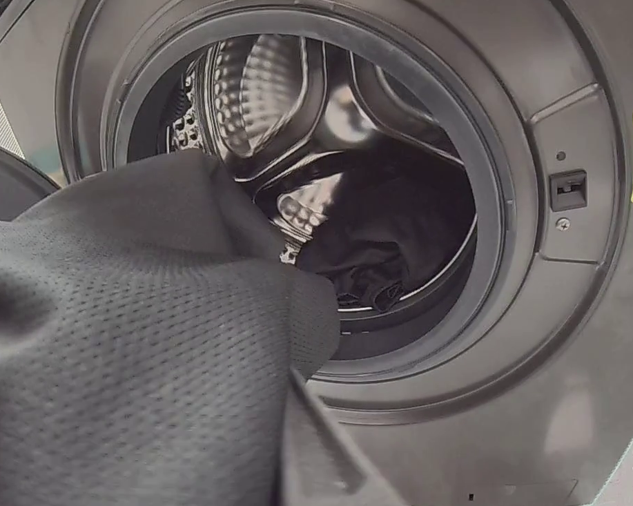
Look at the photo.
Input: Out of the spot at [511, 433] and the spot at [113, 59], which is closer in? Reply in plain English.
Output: That's the spot at [113, 59].
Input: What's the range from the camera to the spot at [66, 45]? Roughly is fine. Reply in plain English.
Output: That's 215 millimeters.
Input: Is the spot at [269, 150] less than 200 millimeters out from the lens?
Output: No
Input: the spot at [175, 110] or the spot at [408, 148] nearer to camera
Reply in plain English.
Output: Should be the spot at [175, 110].
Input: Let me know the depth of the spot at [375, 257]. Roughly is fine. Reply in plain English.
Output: Maybe 381 millimeters.
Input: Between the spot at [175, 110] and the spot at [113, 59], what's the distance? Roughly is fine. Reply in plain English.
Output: ~74 millimeters
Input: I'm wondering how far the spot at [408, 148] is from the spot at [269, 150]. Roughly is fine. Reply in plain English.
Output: My estimate is 210 millimeters.
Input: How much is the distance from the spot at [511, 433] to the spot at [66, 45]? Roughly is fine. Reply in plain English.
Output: That's roughly 525 millimeters.
